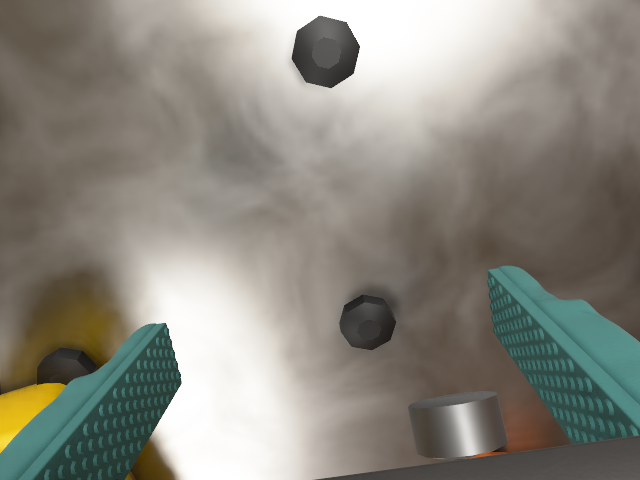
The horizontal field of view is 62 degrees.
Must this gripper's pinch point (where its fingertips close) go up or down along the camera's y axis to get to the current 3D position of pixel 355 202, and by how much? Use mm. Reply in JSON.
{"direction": "up", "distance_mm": 48}

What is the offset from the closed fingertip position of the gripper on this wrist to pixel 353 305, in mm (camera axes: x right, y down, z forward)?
(13, 2, 77)

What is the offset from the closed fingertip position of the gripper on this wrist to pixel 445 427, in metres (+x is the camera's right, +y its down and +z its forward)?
(0.043, 0.039, 0.012)

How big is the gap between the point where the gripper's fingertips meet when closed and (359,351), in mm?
99

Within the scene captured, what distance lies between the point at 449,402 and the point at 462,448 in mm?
18

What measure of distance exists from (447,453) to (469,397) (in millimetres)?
25

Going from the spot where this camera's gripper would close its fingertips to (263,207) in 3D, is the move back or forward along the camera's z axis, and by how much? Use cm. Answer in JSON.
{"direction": "forward", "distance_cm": 6.0}

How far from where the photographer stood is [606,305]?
27.4 centimetres

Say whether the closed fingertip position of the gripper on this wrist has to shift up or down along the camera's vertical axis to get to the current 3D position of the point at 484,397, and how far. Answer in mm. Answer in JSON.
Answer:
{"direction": "down", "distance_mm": 30}

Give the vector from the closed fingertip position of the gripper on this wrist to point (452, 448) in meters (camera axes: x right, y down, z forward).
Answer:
(0.045, 0.046, 0.010)

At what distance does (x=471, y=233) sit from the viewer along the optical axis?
0.254 metres

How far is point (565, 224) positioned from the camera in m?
0.255

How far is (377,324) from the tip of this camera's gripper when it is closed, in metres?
0.079

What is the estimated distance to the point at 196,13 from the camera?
0.693 ft

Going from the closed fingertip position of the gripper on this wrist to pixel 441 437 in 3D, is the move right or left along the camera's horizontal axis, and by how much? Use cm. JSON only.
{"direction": "right", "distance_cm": 4.2}

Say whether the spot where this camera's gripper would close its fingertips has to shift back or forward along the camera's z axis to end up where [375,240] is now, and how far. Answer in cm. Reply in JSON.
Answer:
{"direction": "forward", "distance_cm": 7.0}

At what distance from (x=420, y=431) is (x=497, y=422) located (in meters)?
0.029

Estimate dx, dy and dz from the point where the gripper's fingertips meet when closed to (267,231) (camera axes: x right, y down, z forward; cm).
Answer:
(-2.8, -3.5, 6.5)

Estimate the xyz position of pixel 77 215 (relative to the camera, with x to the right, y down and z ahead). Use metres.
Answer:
(-0.110, -0.011, 0.240)

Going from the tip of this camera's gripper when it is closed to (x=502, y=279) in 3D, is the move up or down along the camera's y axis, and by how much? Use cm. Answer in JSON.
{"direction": "up", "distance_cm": 1.8}
